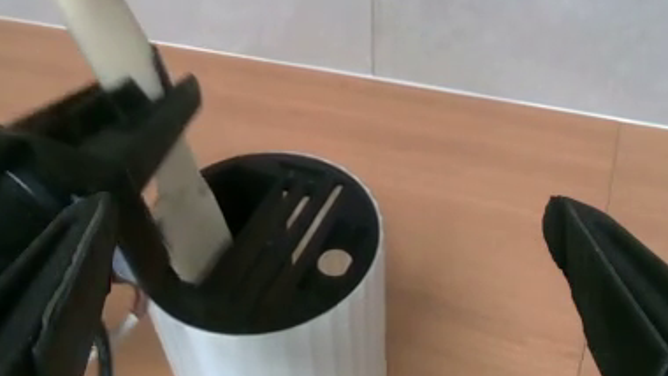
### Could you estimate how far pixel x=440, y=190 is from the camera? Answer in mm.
Maybe 672 mm.

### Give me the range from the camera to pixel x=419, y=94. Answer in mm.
I'd estimate 780 mm.

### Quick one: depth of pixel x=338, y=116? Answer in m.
The depth is 0.776 m.

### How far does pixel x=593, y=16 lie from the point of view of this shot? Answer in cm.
Estimated at 65.7 cm.

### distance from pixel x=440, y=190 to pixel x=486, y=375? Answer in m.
It comes to 0.239 m.

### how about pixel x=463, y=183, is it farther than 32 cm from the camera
Yes

